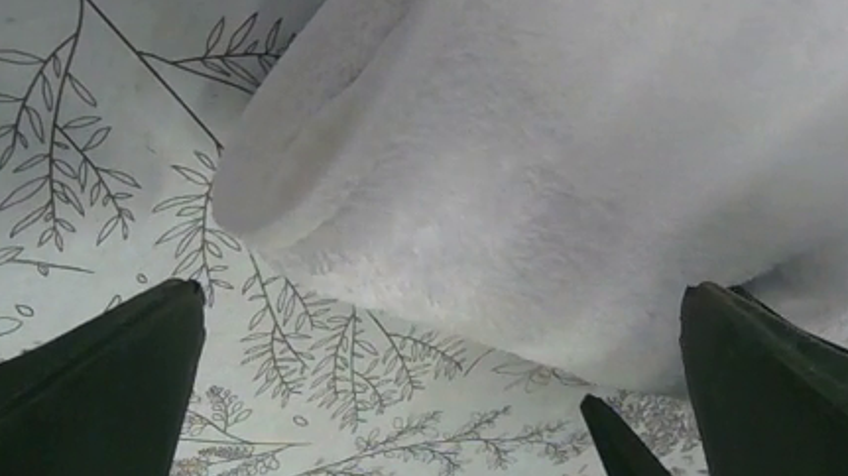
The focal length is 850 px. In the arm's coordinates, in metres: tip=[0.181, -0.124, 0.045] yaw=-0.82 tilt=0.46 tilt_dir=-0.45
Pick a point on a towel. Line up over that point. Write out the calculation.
Towel: at (758, 4)
Where the gripper would land: (386, 210)
Offset right in the picture ≈ 0.083 m
Offset up in the picture ≈ 0.027 m
Picture right, in the arm's axes = (cos(yaw), sin(yaw)) = (cos(-0.82), sin(-0.82)) = (0.682, -0.731)
Picture up, in the arm's axes = (-sin(yaw), cos(yaw)) = (0.731, 0.682)
Move = offset right × picture right + offset up × picture up = 0.083 × (0.682, -0.731) + 0.027 × (0.731, 0.682) = (0.076, -0.042) m
Target = tip + move = (0.181, -0.124) + (0.076, -0.042) = (0.257, -0.166) m
Distance to move = √(0.076² + (-0.042)²) = 0.087 m
Lined up before moving (within 0.02 m)? 0.087 ≥ 0.02, so no
